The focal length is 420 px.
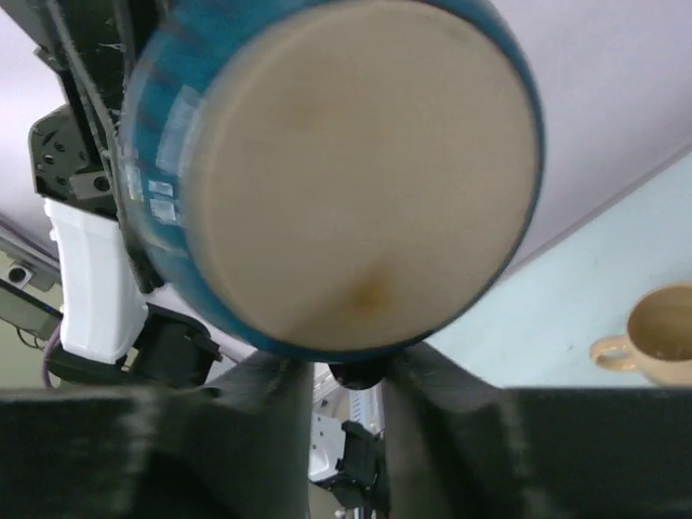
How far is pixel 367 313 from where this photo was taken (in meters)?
0.09

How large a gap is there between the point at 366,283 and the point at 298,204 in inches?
0.85

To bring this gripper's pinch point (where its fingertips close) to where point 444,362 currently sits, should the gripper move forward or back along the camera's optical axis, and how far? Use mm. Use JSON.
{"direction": "back", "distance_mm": 59}

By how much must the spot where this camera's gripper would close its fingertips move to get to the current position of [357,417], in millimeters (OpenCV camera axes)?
(13, 261, 602)

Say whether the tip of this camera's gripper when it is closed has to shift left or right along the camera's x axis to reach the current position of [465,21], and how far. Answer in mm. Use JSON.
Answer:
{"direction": "right", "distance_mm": 21}

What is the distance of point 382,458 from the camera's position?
553 mm

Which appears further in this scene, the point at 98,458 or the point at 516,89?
the point at 516,89

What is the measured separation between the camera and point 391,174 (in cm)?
7.8

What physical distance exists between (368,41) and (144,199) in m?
0.04

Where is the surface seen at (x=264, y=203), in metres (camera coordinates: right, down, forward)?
(-0.015, -0.010, 0.072)

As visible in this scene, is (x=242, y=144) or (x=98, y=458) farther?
(x=242, y=144)

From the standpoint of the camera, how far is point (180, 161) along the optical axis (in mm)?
67

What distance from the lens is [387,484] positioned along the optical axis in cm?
53.4

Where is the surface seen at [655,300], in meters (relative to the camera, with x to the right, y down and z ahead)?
(0.303, 0.038, 0.415)

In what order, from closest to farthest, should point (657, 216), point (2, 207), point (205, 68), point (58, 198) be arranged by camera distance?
point (205, 68) → point (58, 198) → point (657, 216) → point (2, 207)

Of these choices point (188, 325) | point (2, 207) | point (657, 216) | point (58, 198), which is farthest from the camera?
point (2, 207)

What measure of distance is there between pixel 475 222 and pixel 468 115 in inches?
0.85

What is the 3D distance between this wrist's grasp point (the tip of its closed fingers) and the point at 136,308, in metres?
0.29

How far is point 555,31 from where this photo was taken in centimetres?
54.1

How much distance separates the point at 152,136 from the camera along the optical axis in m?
0.07

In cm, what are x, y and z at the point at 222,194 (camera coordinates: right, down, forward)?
(-2.1, -1.1, 6.9)

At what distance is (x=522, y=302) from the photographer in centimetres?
64.1

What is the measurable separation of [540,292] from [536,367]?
0.12 metres

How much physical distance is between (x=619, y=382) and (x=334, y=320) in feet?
1.65

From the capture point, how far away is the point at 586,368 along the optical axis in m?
0.51

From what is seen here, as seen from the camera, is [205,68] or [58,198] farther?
[58,198]

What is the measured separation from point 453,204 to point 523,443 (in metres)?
0.06
